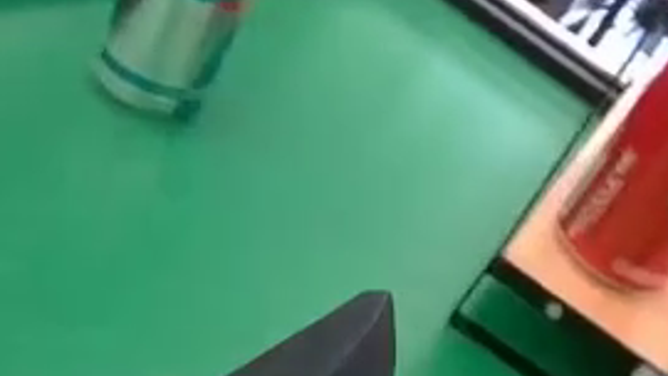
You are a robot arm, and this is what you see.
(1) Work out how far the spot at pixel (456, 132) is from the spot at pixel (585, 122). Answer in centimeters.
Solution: My estimate is 19.4 centimeters.
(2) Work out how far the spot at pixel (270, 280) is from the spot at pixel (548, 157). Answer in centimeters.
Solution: My estimate is 30.4 centimeters.
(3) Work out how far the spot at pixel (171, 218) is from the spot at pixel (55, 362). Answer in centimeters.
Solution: My estimate is 9.3 centimeters.
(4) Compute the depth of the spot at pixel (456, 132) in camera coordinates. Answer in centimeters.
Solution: Estimated at 54.2 centimeters.
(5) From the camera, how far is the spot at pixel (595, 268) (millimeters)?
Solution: Estimated at 365 millimeters.
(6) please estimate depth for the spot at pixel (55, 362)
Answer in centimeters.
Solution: It's 27.2 centimeters away.
